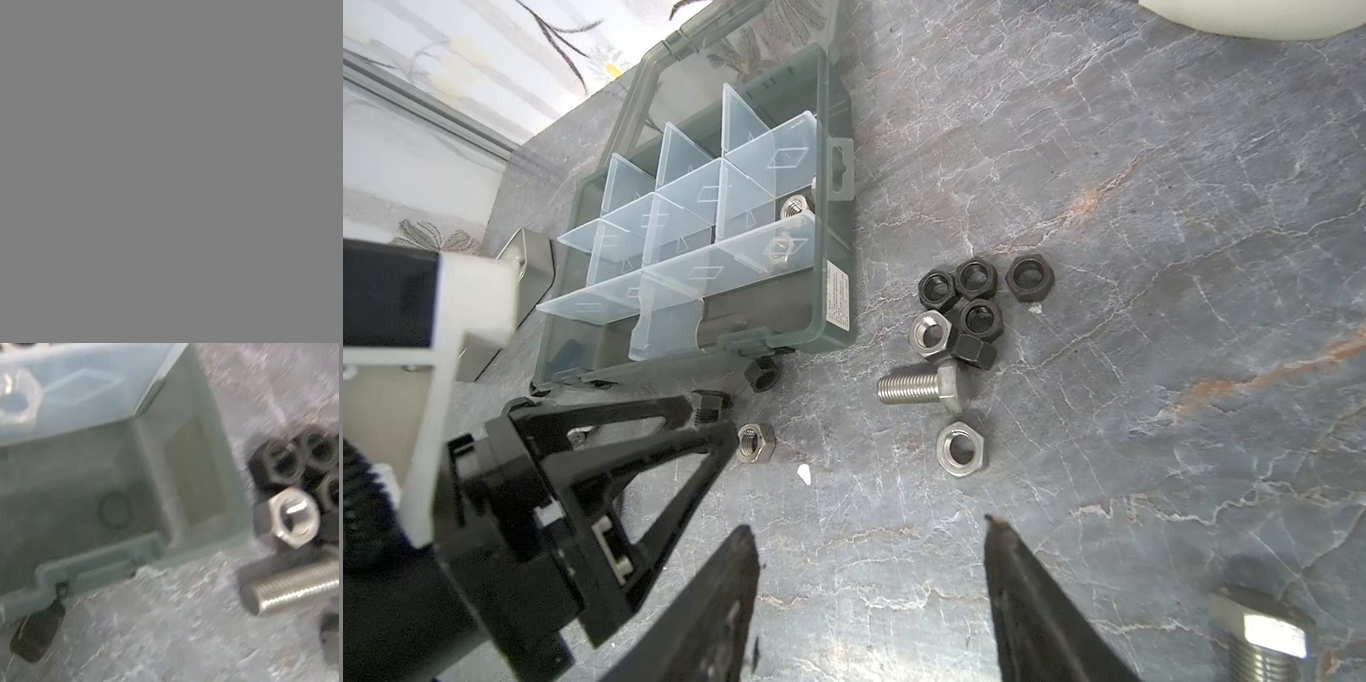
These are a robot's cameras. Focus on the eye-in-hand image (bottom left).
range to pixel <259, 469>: 19.1 cm
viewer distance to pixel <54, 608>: 12.6 cm
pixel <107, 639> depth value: 14.8 cm
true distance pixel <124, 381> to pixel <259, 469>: 8.0 cm
